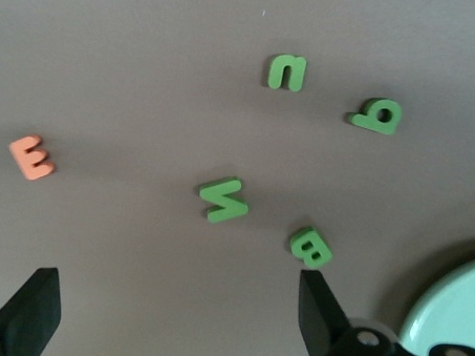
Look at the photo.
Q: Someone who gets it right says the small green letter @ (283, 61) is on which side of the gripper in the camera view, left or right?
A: right
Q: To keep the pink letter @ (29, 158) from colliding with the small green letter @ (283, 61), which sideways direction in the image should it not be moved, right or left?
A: right
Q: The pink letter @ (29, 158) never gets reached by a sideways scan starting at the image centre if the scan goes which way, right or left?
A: right
